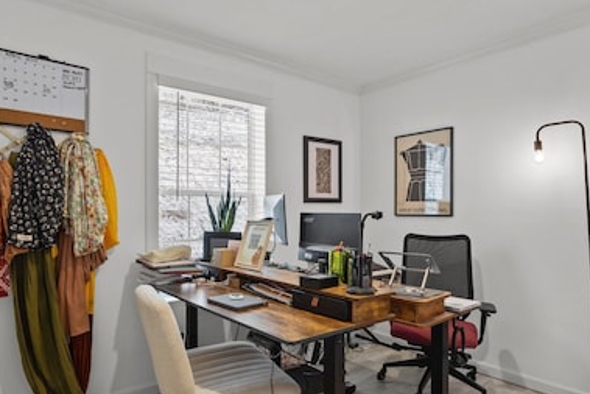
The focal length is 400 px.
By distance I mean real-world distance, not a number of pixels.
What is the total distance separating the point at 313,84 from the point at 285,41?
2.61 ft

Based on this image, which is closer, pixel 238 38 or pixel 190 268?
pixel 190 268

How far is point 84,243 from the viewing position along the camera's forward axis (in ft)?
7.26

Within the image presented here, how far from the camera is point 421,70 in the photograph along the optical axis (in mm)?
3781

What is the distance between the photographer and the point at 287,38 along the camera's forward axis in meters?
3.09

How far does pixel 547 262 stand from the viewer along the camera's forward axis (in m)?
3.03

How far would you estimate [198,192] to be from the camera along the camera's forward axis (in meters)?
3.07

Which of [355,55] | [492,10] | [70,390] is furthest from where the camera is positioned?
[355,55]

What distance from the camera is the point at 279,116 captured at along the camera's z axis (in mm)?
3594

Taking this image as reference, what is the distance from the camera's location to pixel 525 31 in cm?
309

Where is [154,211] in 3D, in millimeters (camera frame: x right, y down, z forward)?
(-992, 98, 2735)

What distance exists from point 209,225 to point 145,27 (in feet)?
4.91

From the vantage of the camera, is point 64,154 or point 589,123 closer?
point 64,154

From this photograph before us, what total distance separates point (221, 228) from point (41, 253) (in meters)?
1.22

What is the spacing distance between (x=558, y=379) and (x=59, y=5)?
160 inches

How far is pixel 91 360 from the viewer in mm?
2361

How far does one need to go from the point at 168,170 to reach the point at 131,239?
0.59 meters

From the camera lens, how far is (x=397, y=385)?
2.98 meters

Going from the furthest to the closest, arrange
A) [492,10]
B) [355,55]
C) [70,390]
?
[355,55], [492,10], [70,390]

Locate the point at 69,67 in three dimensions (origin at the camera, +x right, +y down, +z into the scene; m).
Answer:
(-1.40, -0.79, 2.38)

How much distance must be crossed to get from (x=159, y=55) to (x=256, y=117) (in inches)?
38.2

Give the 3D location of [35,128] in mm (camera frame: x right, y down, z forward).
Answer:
(-1478, -387, 2159)

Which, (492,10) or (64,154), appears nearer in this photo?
(64,154)
